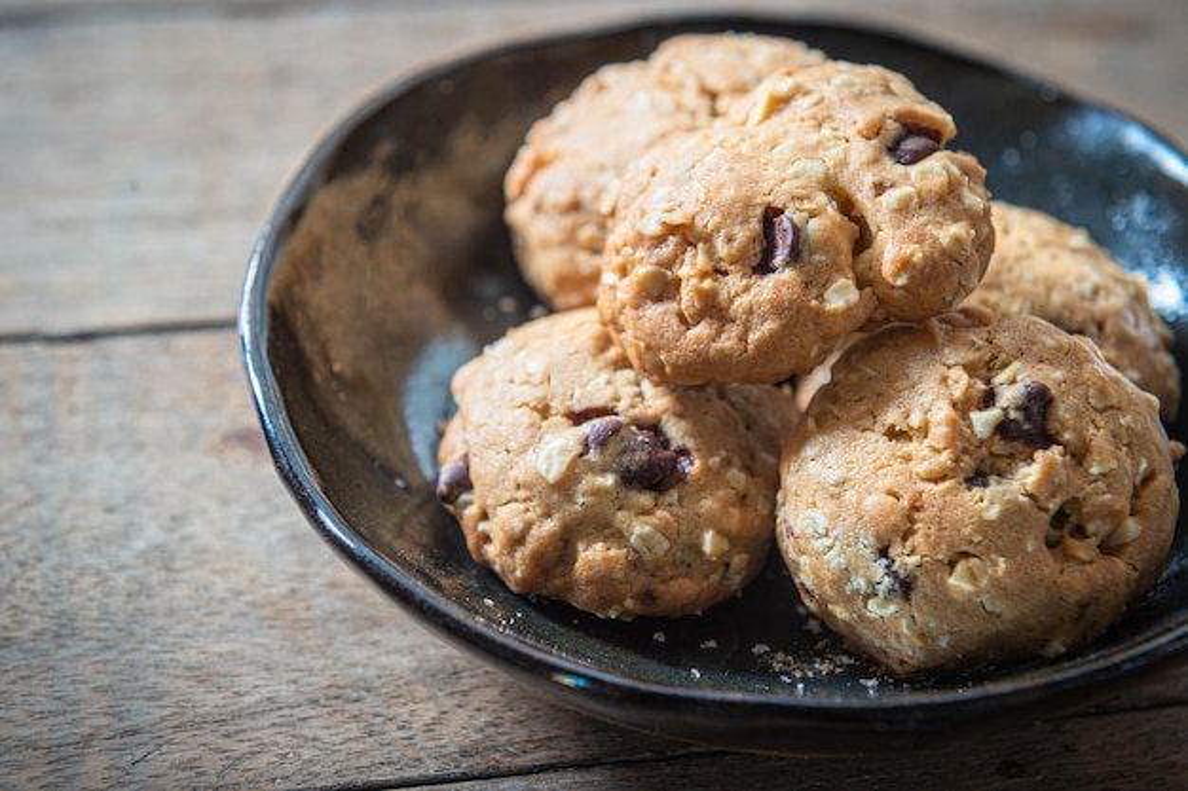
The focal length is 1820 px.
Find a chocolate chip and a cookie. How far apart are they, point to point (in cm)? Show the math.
Chocolate chip: pixel (651, 459), depth ~ 30.3 cm
Cookie: pixel (974, 494), depth ~ 28.1 cm
Gap across the image ~ 4.9 cm
Depth gap = 30.3 - 28.1 = 2.2 cm
Total distance = sqrt(gap across the image**2 + depth gap**2) = sqrt(4.9**2 + 2.2**2) = 5.4 cm
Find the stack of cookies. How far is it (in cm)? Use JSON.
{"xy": [843, 308], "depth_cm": 28.7}
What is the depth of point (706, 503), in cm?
30.4
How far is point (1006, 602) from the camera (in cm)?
27.9
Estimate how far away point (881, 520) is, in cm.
28.4
